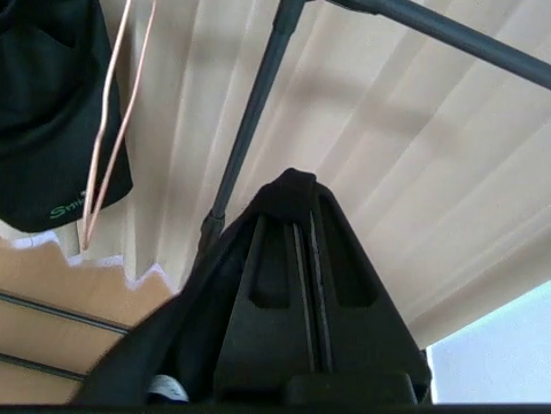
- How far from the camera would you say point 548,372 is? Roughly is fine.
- 38 inches
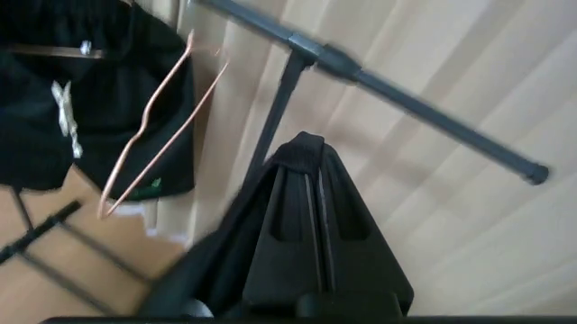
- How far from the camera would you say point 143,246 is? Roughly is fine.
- 51 inches
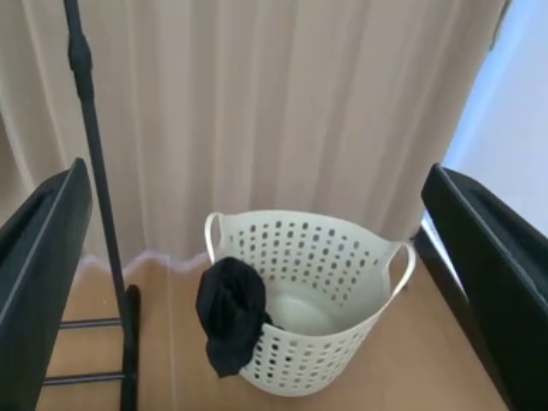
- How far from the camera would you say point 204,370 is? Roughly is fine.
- 47 inches
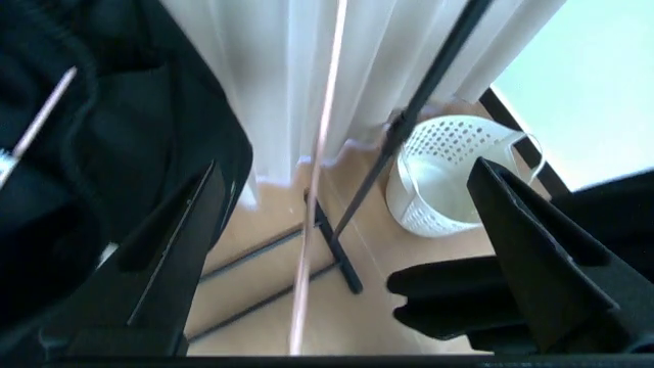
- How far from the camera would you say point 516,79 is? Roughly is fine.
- 54 inches
